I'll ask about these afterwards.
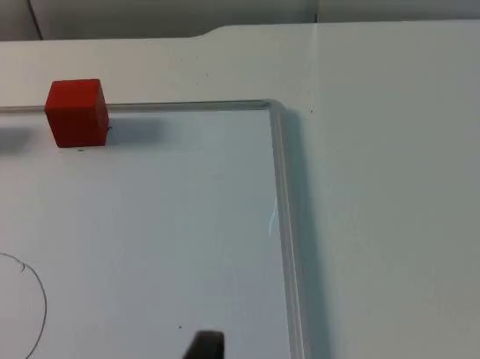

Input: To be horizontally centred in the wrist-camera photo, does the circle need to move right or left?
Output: right
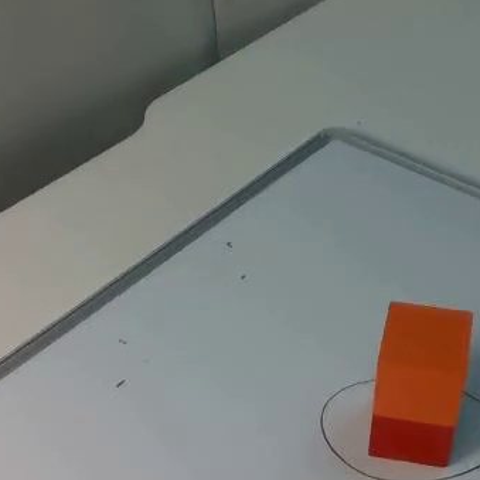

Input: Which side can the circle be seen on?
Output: right
